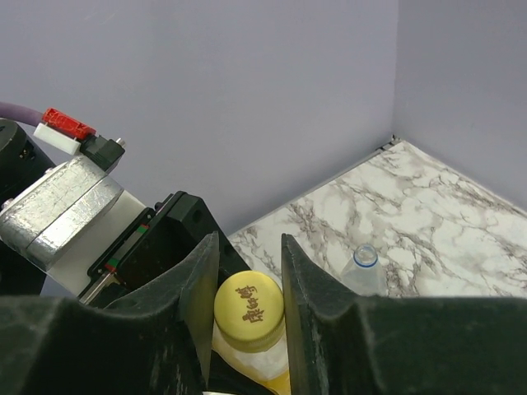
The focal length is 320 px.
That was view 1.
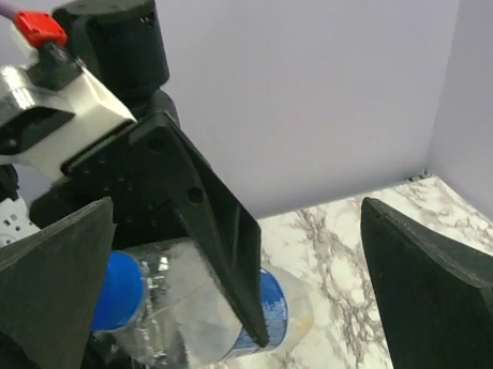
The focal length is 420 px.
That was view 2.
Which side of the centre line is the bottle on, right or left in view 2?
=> left
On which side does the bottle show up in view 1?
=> right
